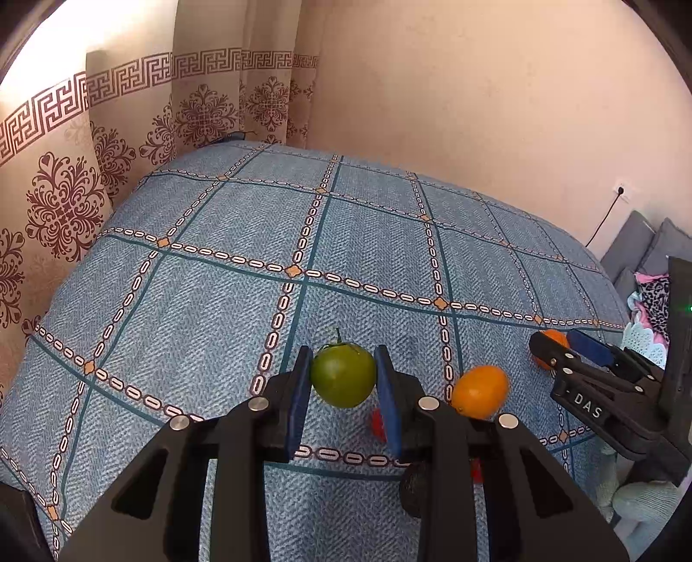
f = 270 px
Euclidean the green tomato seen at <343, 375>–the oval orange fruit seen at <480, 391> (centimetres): 9.6
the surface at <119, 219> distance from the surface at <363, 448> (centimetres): 31.3
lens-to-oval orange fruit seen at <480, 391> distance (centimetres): 14.0
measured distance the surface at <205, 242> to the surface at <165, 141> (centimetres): 23.8
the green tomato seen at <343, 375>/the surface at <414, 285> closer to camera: green tomato seen at <343, 375>
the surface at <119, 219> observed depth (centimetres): 20.6
